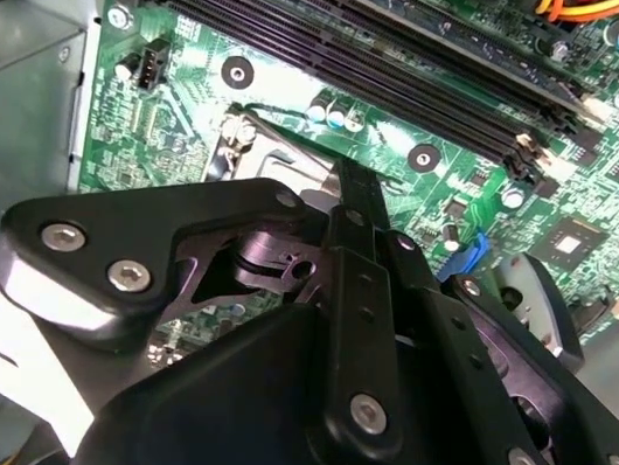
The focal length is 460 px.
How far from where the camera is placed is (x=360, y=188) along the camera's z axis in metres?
0.143

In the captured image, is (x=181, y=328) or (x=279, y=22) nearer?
(x=279, y=22)

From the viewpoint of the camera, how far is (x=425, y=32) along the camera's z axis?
11.7 centimetres

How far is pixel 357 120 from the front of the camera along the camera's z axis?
16.8cm

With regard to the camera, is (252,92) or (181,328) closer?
(252,92)

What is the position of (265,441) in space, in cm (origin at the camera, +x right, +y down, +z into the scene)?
(-0.6, 2.7, 6.2)

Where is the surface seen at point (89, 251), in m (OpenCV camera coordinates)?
(-0.034, 0.003, 0.072)

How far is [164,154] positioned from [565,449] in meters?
0.164

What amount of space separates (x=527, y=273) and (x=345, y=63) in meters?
0.094

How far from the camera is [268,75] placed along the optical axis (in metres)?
0.162

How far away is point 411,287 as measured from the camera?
10.6 centimetres

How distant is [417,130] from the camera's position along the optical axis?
0.548ft

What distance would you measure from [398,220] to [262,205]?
0.098 meters

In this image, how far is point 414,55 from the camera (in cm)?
15.0

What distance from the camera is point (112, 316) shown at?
6.6 cm

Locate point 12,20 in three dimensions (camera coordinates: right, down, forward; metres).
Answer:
(-0.100, -0.071, 0.154)

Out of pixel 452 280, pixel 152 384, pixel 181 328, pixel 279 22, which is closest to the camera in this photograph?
pixel 152 384

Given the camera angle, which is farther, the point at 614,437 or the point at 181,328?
the point at 181,328

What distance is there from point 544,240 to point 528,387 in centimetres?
10.3

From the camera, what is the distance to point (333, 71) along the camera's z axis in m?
0.153

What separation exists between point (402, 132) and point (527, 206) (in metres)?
0.059

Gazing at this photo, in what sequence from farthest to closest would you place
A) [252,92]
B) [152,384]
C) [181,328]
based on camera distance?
[181,328] > [252,92] > [152,384]

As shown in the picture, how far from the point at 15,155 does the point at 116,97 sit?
0.133ft
